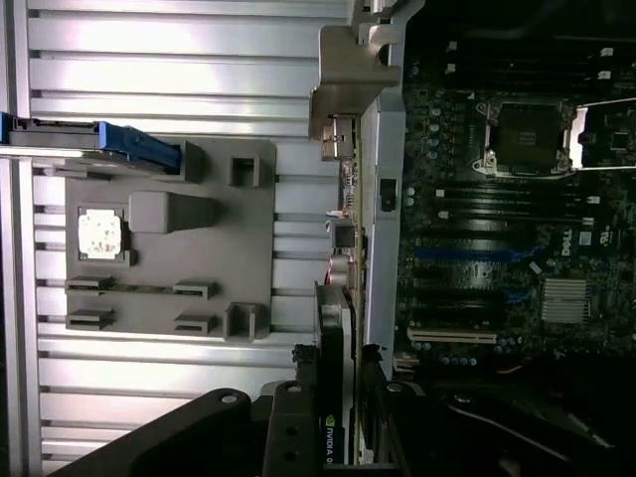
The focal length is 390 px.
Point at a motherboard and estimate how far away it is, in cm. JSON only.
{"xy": [518, 243], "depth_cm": 38.6}
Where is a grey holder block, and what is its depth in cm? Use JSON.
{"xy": [157, 213], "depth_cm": 26.5}
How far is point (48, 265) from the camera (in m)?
0.420
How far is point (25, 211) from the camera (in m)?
0.415
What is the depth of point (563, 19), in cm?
33.8
